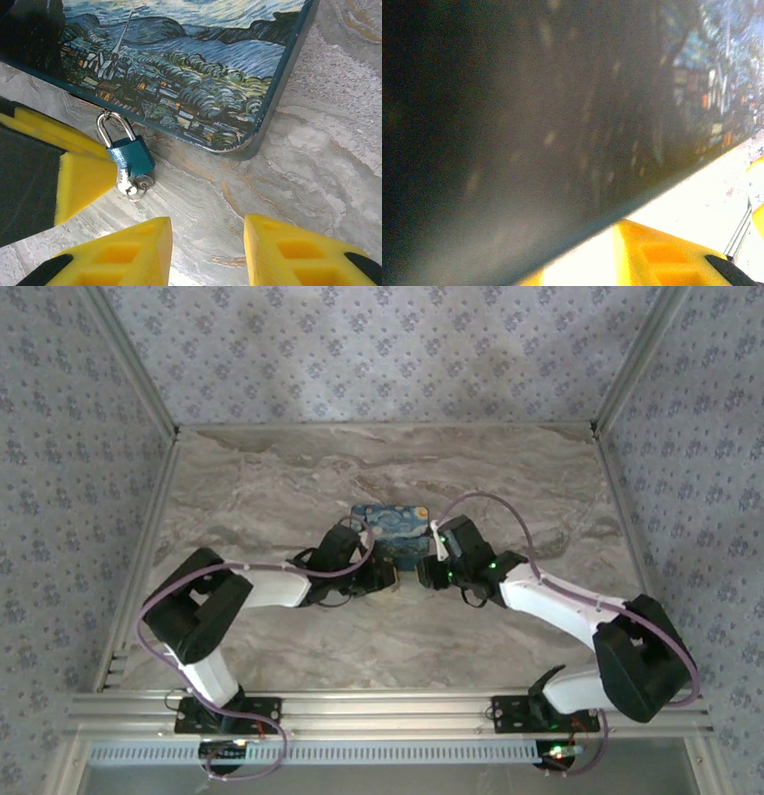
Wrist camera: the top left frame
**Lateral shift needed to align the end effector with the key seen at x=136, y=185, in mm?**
Left 50 millimeters

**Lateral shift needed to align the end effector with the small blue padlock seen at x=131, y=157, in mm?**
Left 49 millimeters

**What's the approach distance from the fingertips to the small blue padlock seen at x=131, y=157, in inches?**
2.8 inches

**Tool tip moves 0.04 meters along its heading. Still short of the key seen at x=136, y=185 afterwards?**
Yes

